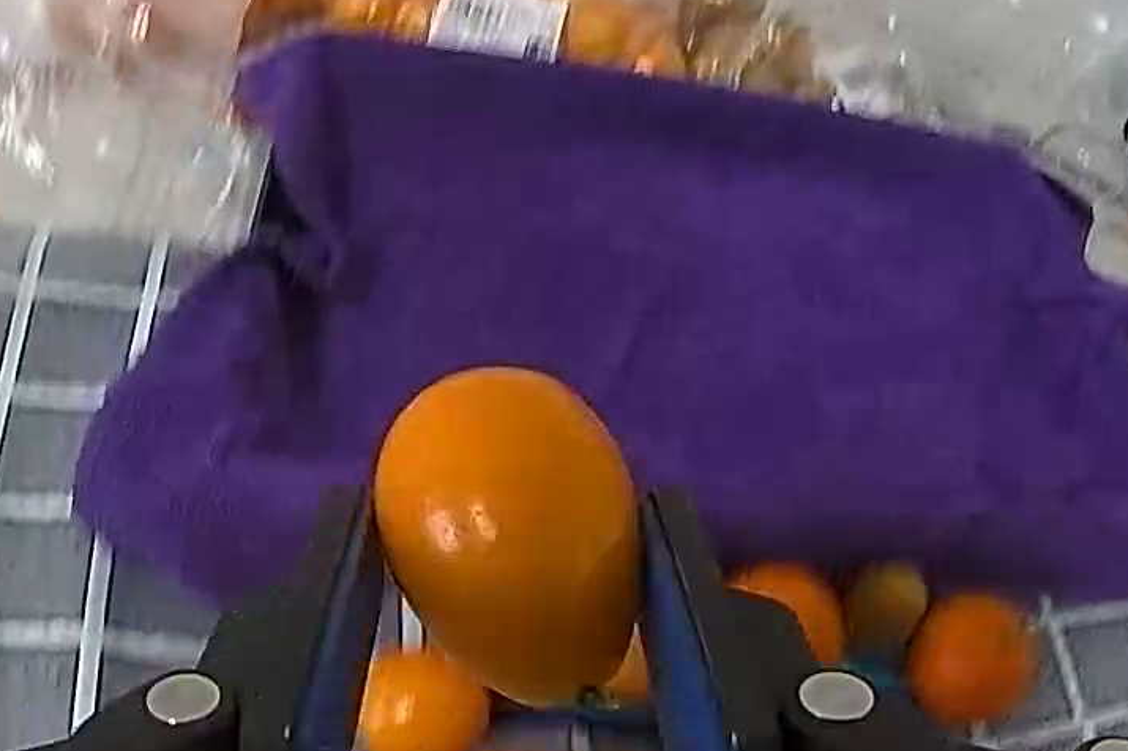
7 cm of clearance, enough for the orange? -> yes
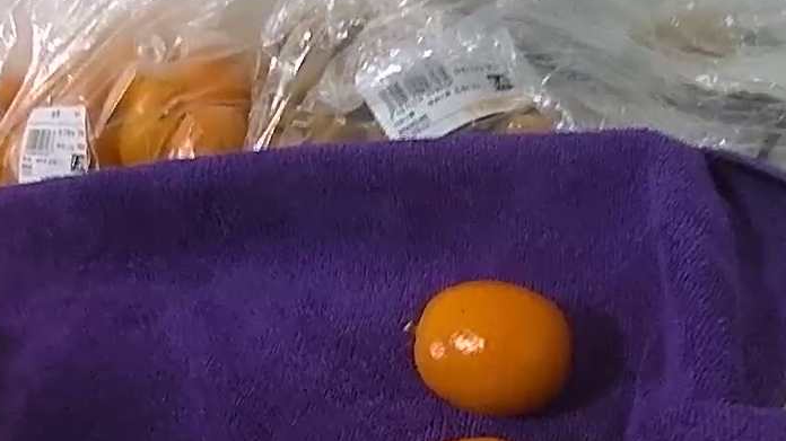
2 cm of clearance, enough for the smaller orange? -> no
